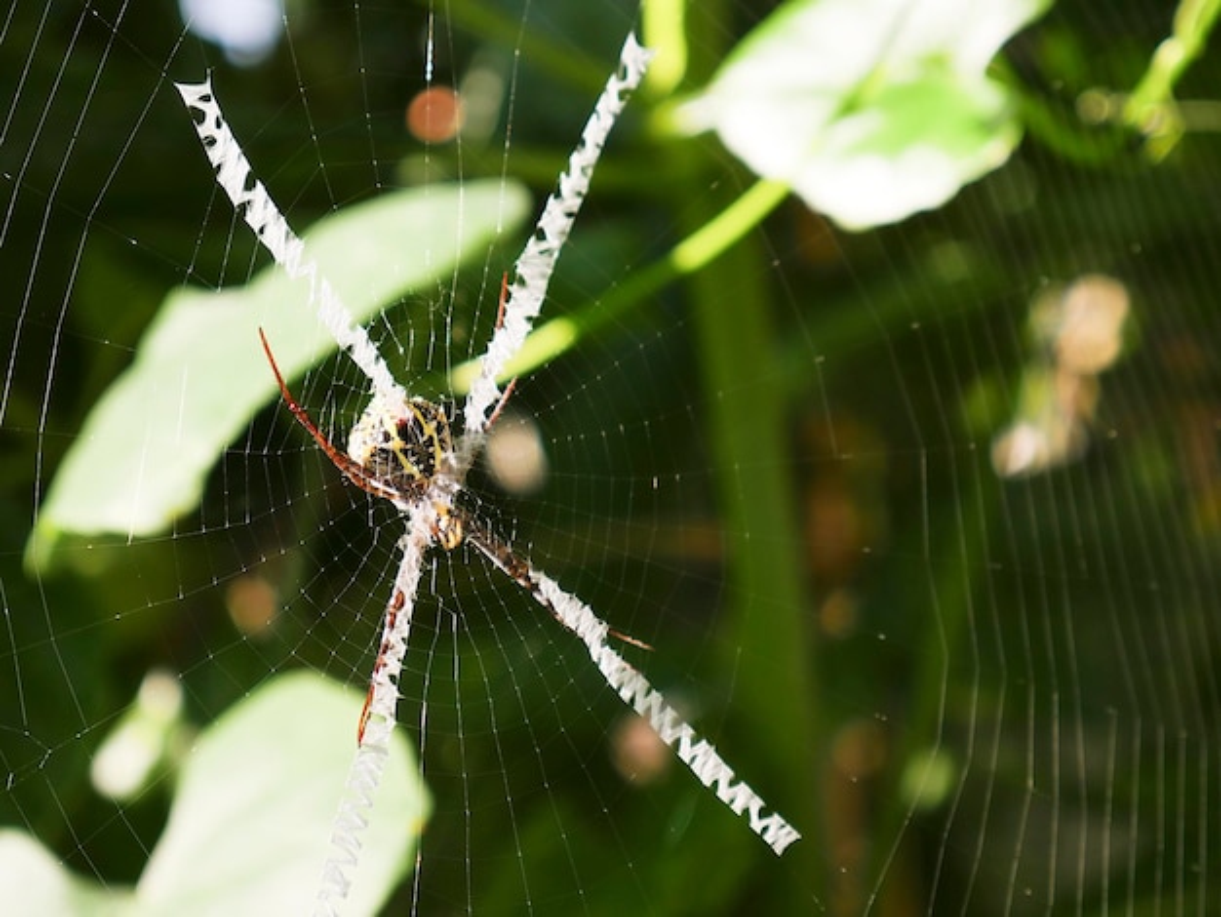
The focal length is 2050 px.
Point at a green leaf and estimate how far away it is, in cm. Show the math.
Location: (229, 358)
Endpoints: (26, 553), (498, 182)
Size in pixels = √((498 − 26)² + (553 − 182)²) = 600 px
Physical size ≈ 6.0 cm
Depth = focal length × physical size / size in pixels = 2050 × 6.0 / 600 = 20.5 cm
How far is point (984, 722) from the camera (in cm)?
30.5
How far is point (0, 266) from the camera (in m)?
0.205
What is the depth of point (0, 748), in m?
0.209
